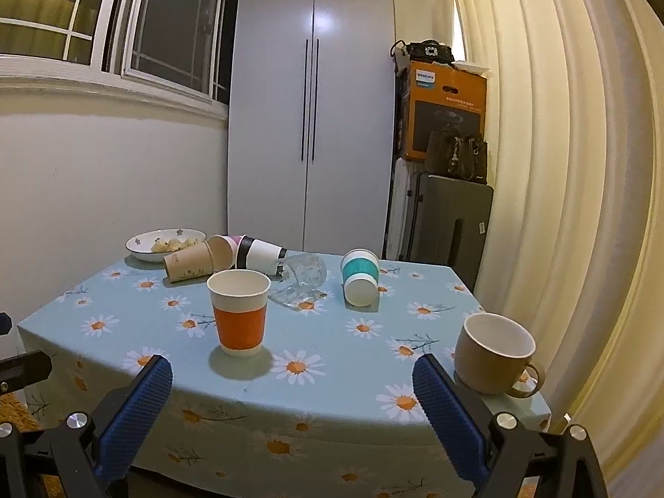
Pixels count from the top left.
### Measure longest side of the orange-sleeved cup at pixel (246,283).
0.107 m

### depth check: the teal-sleeved cup at pixel (360,268) vs the tan mug at pixel (493,352), which is farther
the teal-sleeved cup

### I'm wondering whether the orange-sleeved cup at pixel (246,283) is less wide than 0.04 m.
no

### what is distance of the orange-sleeved cup at pixel (246,283) to the camera
0.369 m

